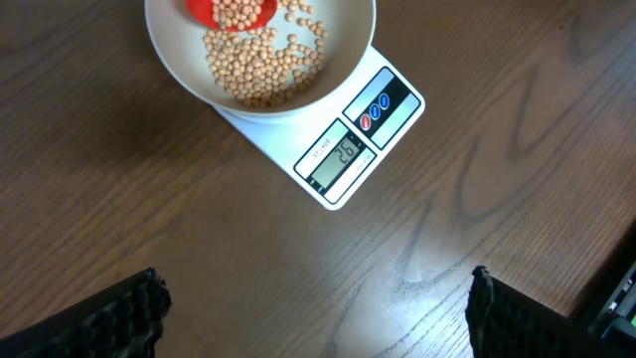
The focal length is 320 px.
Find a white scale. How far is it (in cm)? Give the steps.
Location: (330, 148)
Opposite edges: (275, 162), (375, 50)
Apparent span = sqrt((375 - 275)^2 + (162 - 50)^2) = 150 px
Actual span: about 15.1 cm
Distance = focal length * actual span / apparent span = 320 * 15.1 / 150 = 32.2 cm
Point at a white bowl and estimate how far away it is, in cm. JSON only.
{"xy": [348, 15], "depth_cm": 27.7}
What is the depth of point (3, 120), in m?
0.31
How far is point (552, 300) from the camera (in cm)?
34.4
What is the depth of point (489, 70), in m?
0.36
